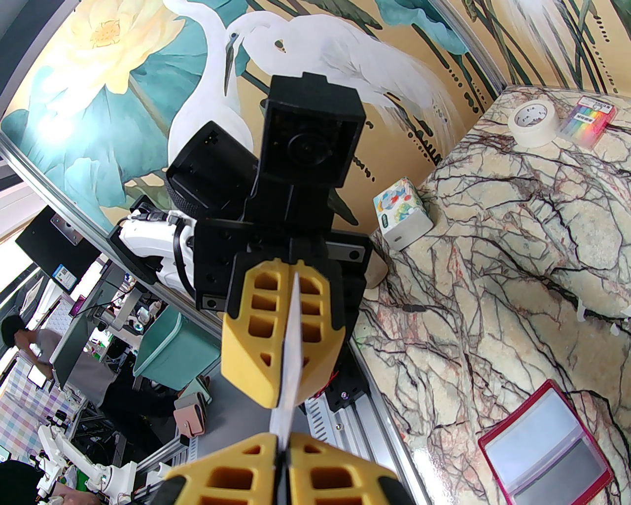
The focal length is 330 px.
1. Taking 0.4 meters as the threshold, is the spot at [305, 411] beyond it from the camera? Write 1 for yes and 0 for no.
1
